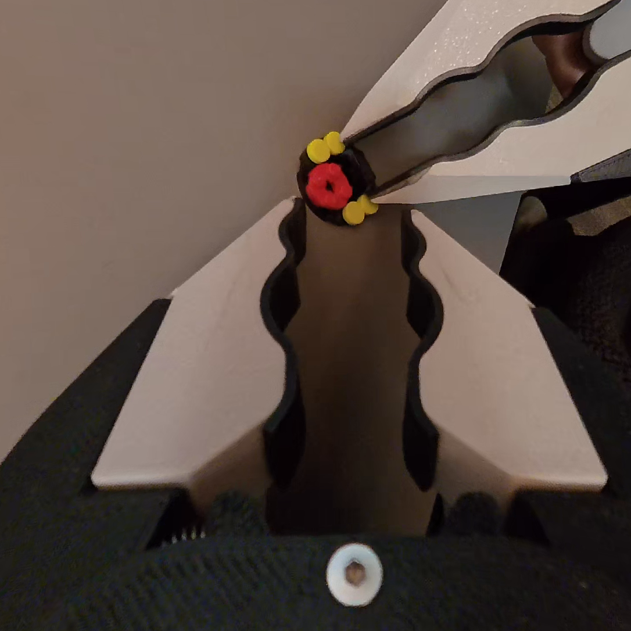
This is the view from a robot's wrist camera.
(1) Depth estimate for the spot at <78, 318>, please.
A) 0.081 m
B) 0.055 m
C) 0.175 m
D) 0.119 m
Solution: D
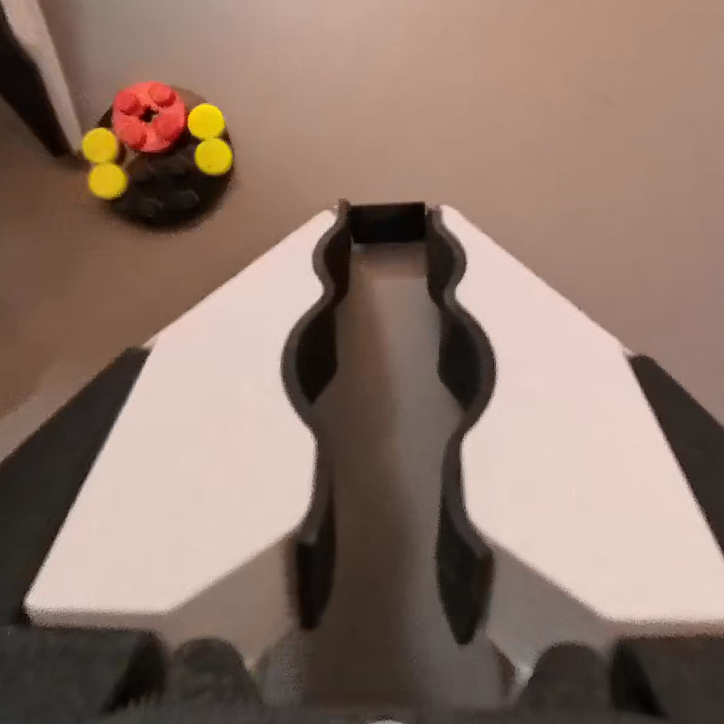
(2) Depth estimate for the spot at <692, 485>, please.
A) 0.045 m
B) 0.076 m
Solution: B
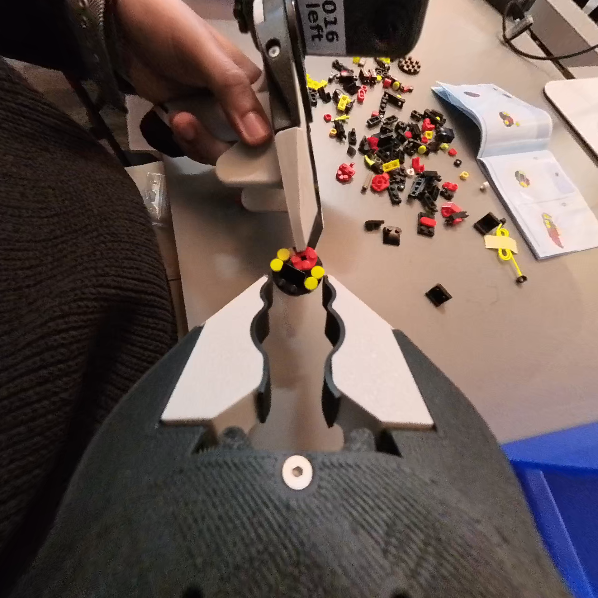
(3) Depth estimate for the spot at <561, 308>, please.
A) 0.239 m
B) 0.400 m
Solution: A
